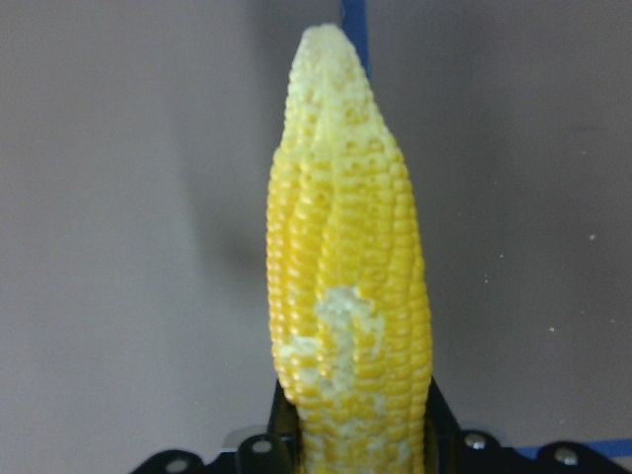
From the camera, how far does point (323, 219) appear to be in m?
0.131

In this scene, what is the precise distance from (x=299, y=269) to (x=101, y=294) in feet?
0.448

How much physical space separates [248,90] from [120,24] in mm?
62

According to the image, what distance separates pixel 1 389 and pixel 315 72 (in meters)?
0.223

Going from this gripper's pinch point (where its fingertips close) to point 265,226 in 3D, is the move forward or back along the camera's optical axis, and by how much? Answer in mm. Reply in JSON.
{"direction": "forward", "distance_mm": 56}

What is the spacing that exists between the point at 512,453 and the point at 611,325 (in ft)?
0.470

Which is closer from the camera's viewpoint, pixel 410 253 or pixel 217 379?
pixel 410 253

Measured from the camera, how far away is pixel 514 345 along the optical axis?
0.223 meters

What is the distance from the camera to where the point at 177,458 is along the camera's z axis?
104 mm

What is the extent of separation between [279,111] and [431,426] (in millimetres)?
145

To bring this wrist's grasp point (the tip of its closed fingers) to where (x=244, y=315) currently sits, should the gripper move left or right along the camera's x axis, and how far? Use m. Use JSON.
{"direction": "left", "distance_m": 0.049}

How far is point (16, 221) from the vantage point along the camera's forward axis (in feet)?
0.708

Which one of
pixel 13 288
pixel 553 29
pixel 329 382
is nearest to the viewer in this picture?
pixel 329 382

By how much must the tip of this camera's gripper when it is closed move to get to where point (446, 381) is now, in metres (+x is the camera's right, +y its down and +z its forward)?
(0.051, 0.014, 0.068)

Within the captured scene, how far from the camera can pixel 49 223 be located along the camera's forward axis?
0.217m

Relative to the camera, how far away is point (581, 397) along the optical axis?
0.746 ft

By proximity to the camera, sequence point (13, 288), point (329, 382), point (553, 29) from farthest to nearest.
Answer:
point (13, 288) → point (553, 29) → point (329, 382)

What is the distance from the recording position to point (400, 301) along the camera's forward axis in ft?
0.439

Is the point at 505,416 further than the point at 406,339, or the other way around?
the point at 505,416

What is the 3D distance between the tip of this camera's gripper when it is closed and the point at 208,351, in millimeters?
95

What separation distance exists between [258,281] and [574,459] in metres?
0.150

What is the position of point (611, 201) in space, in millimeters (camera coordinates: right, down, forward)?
(135, -17, 210)

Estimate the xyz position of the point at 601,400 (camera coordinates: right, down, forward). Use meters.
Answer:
(0.141, 0.081, 0.227)

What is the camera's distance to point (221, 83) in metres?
0.205

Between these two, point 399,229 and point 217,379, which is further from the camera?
point 217,379

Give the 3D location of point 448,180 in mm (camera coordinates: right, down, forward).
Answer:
(60, -27, 210)

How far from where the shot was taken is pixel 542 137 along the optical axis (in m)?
0.206
